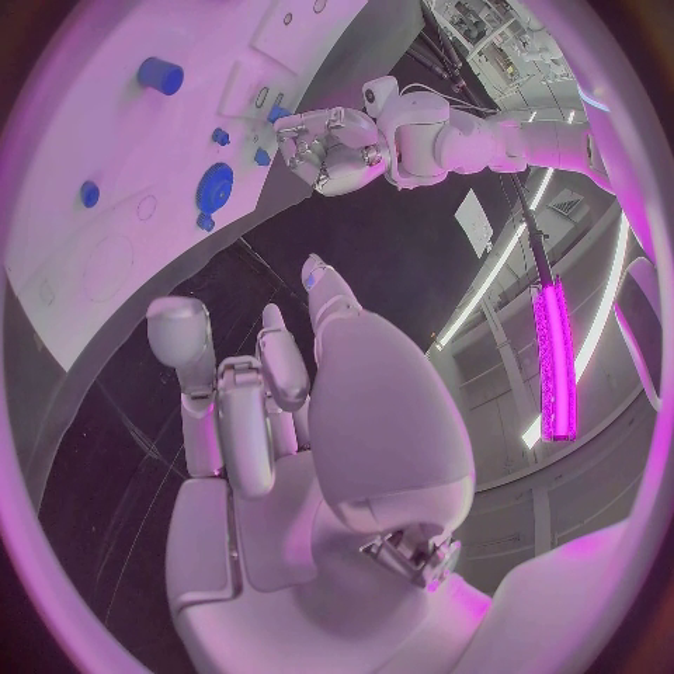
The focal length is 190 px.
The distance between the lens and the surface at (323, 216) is 918 millimetres.
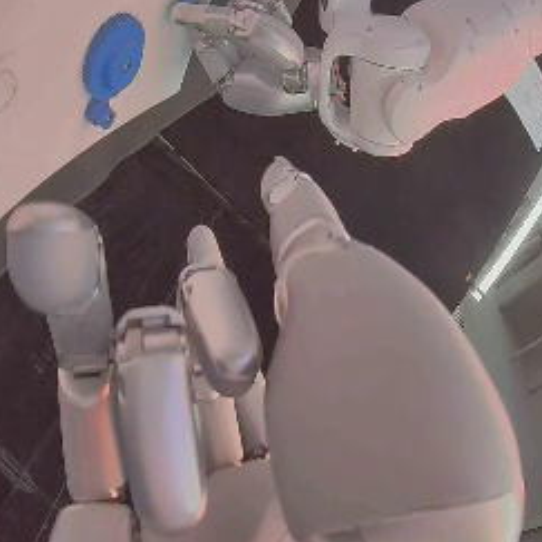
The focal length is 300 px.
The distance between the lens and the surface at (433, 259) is 1017 millimetres.
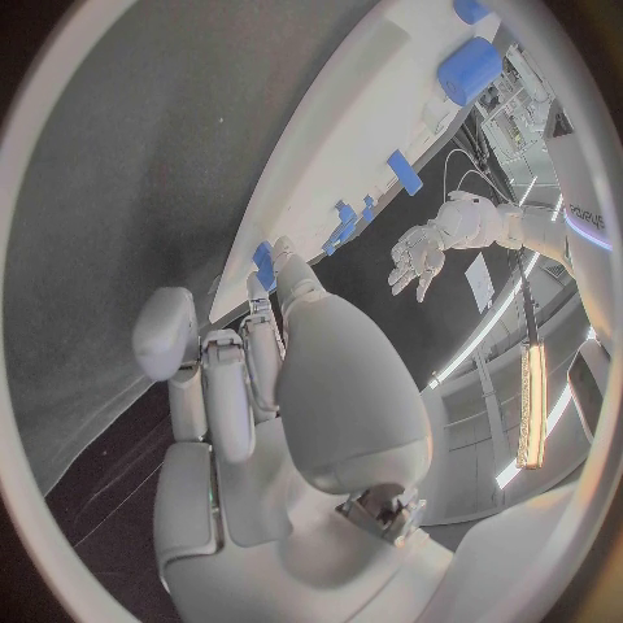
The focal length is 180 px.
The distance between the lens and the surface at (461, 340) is 967 millimetres.
